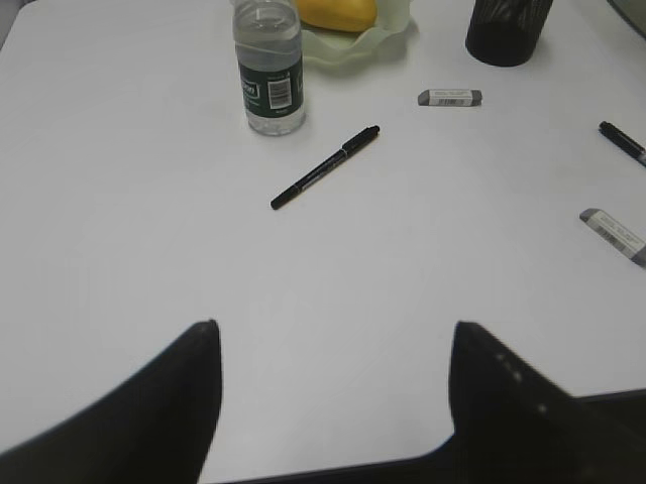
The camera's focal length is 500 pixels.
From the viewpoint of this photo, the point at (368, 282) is 15.8 inches away.
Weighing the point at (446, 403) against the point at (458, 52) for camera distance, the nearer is the point at (446, 403).
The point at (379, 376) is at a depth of 14.0 inches.
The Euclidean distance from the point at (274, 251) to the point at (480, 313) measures 6.8 inches.
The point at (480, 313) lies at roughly 15.2 inches from the camera.
